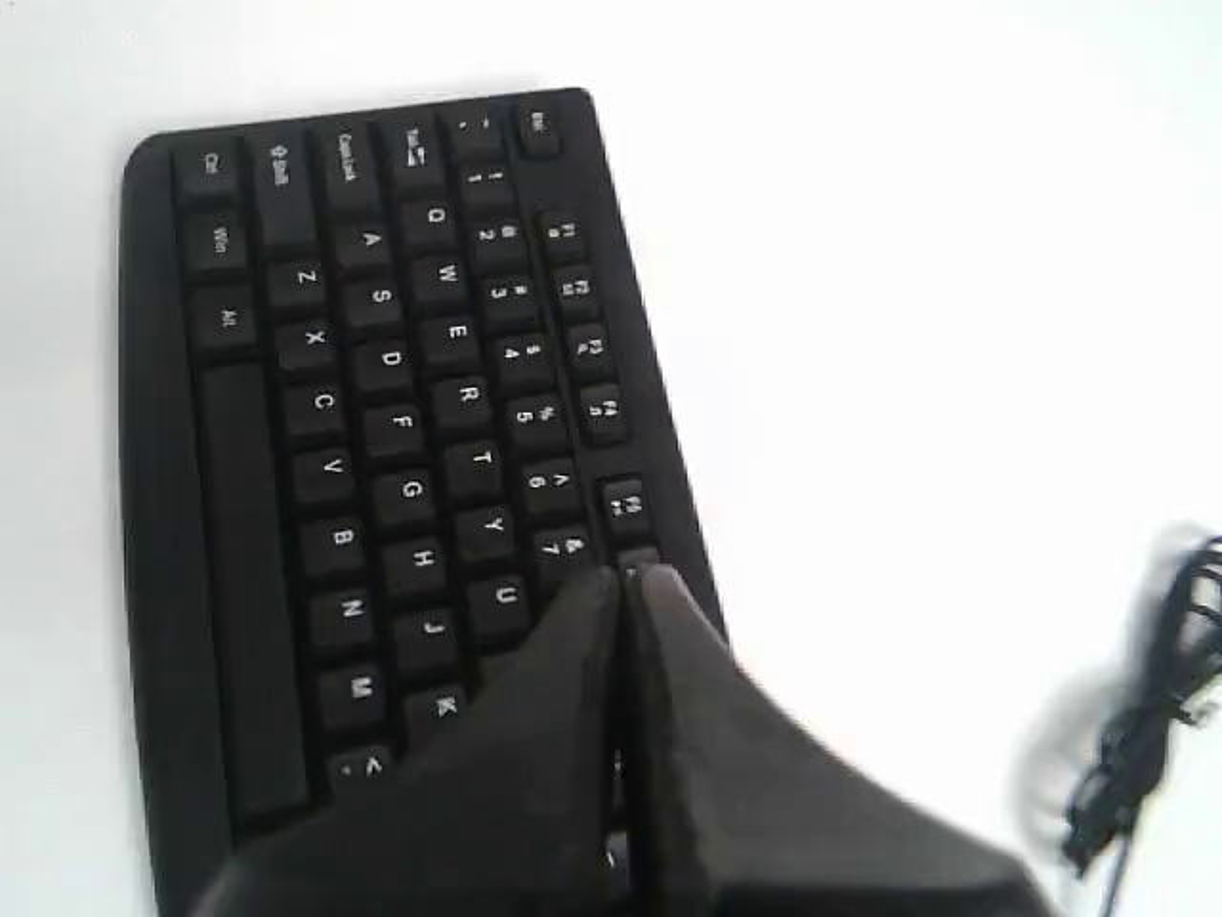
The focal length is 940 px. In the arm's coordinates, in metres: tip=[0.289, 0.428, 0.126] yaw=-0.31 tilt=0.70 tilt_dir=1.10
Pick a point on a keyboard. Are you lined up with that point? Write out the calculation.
Keyboard: at (365, 423)
Spot straight below the gripper: (532, 717)
Error right in the image ≈ -0.048 m
Error up in the image ≈ 0.072 m
Image right, in the arm's axes = (cos(yaw), sin(yaw)) = (cos(-0.31), sin(-0.31)) = (0.952, -0.305)
Image up, in the arm's axes = (-sin(yaw), cos(yaw)) = (0.305, 0.952)
Move = error right · image right + error up · image up = -0.048 · (0.952, -0.305) + 0.072 · (0.305, 0.952) = (-0.024, 0.083) m
Target = tip + move = (0.289, 0.428) + (-0.024, 0.083) = (0.265, 0.511) m
Distance to move = √((-0.024)² + 0.083²) = 0.086 m
Lined up (within 0.02 m)? 0.086 ≥ 0.02, so no
